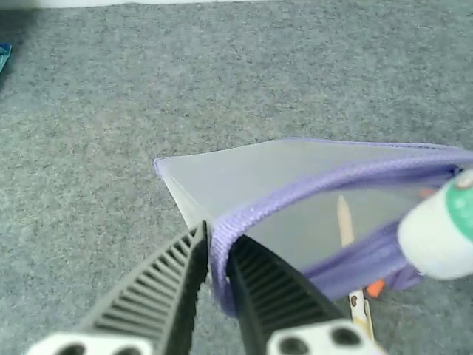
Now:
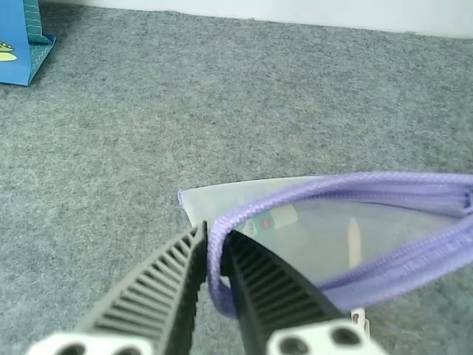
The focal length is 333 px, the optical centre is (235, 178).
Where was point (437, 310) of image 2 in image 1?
[438, 281]
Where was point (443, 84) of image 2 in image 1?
[421, 45]
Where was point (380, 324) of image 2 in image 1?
[380, 302]
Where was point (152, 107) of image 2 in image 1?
[120, 106]
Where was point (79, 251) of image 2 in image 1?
[59, 268]
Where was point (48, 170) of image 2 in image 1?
[17, 186]
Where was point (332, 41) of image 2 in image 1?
[301, 14]
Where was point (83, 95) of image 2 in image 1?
[47, 103]
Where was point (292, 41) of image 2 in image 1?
[260, 20]
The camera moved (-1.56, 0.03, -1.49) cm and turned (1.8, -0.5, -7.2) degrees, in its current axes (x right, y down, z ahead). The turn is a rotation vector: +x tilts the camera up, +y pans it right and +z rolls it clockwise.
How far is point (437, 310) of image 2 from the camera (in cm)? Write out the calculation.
In image 1: (438, 281)
Lens distortion: small
Corrected for the turn = (438, 281) rotated by (-1.8, 0.5, 7.2) degrees = (429, 318)
Disparity in x = 429 − 437 = -8 px, too small to triangulate
Depth by eye ≈ 28.1 cm
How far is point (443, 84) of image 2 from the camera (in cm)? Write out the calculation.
In image 1: (421, 45)
Lens distortion: small
Corrected for the turn = (421, 45) rotated by (-1.8, 0.5, 7.2) degrees = (437, 81)
Disparity in x = 437 − 443 = -6 px, too small to triangulate
Depth by eye ≈ 41.1 cm
